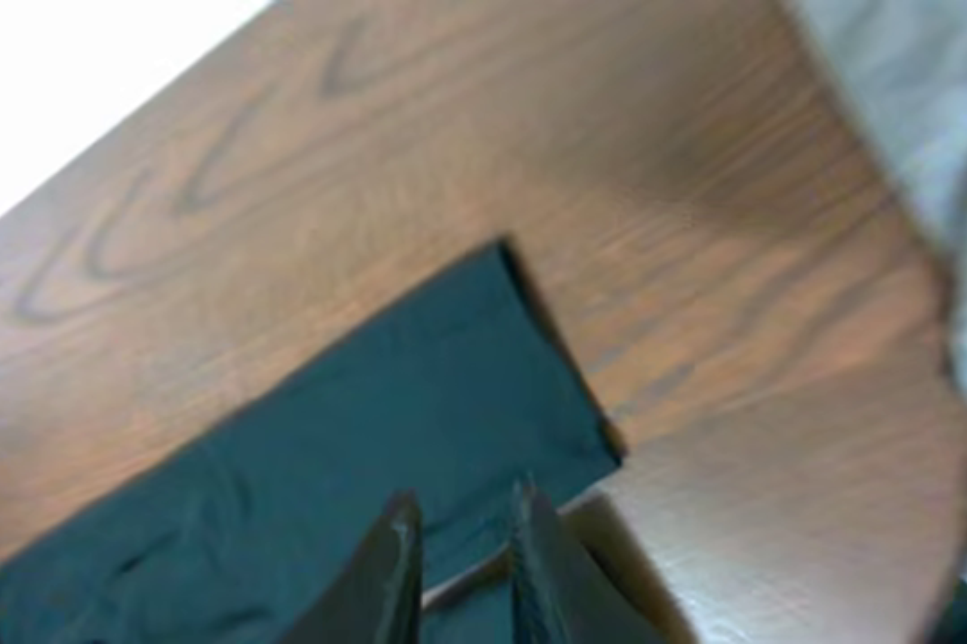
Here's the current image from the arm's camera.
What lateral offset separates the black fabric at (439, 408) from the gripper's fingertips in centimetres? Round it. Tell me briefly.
Probably 1 centimetre to the left.
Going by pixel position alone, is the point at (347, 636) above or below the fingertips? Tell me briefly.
The point at (347, 636) appears below the fingertips in the shot.
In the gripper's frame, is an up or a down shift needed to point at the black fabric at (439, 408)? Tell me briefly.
Move down.
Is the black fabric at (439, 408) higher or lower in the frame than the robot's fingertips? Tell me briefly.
The black fabric at (439, 408) is higher in the frame.
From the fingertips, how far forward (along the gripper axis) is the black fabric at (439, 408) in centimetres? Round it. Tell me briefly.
Roughly 18 centimetres ahead of the tips.
